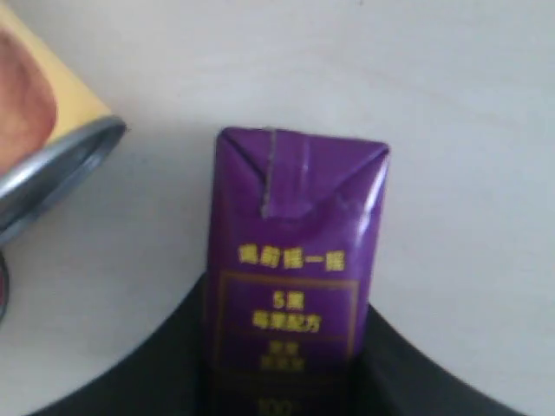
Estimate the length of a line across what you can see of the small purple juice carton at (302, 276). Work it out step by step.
Actual span ≈ 2.8 cm
Opposite edges: (206, 269), (370, 282)
Span in the image = sqrt((370 - 206)^2 + (282 - 269)^2) = 165 px
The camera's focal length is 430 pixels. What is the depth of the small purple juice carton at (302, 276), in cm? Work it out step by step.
Depth = focal length * actual span / span in the image = 430 * 2.8 / 165 = 7.3 cm
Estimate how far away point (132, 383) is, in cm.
6.6
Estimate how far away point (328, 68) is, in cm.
12.4
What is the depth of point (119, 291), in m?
0.15
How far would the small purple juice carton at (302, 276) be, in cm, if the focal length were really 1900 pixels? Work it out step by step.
Depth = focal length * actual span / span in the image = 1900 * 2.8 / 165 = 32.2 cm
